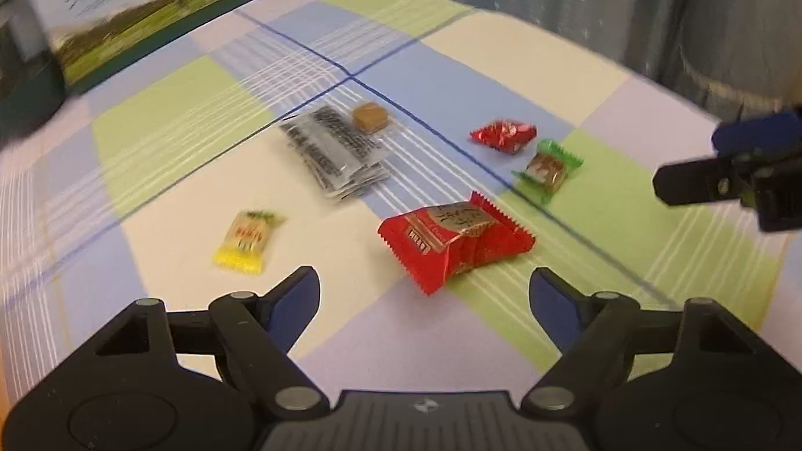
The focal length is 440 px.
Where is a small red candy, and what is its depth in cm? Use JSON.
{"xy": [504, 136], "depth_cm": 27.0}
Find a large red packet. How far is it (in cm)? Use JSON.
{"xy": [457, 246], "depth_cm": 19.8}
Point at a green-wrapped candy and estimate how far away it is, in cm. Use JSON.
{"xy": [547, 170], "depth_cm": 25.1}
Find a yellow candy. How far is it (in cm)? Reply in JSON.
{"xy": [248, 240], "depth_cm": 23.4}
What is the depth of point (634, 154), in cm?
27.4
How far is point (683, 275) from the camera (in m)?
0.206
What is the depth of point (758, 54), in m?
0.844
